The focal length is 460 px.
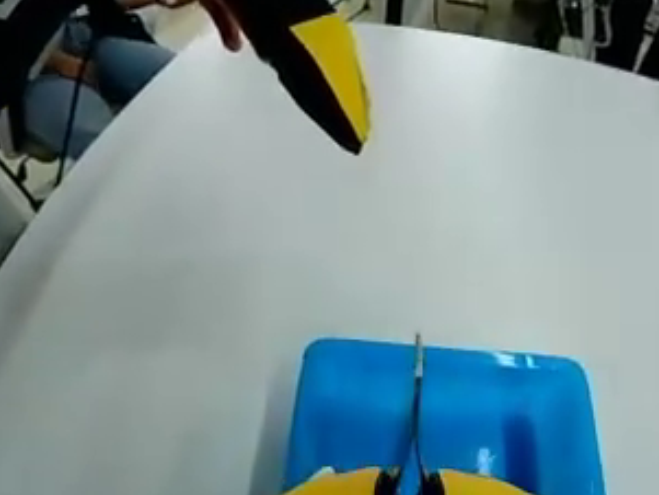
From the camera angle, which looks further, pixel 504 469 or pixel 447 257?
pixel 447 257

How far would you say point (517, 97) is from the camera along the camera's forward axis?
0.479 m

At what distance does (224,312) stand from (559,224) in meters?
0.251

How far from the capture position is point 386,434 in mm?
209

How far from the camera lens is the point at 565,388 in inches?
6.97

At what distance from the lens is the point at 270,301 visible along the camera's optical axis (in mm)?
273

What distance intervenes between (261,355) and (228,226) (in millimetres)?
108

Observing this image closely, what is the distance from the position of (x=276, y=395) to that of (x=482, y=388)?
0.103 metres

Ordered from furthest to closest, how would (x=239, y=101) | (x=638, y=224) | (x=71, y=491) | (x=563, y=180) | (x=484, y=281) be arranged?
(x=239, y=101)
(x=563, y=180)
(x=638, y=224)
(x=484, y=281)
(x=71, y=491)

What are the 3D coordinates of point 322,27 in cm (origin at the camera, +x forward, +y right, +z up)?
(14.3, -0.5, 7.4)

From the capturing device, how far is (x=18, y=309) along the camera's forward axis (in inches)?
10.35

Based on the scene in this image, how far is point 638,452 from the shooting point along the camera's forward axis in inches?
7.54

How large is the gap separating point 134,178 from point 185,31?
9.167ft

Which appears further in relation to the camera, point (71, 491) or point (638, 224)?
point (638, 224)

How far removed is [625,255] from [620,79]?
0.429m

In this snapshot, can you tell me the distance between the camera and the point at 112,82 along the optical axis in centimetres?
108.8

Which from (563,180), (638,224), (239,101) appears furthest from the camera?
(239,101)

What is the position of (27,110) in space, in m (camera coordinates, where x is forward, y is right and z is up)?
(0.966, -0.792, 0.347)

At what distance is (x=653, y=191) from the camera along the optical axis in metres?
0.361

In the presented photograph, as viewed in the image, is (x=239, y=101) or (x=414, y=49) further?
(x=414, y=49)

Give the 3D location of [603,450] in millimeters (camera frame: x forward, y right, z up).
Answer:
(196, 141, -109)

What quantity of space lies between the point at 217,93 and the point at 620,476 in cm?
48.4

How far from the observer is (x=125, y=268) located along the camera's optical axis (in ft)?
0.954
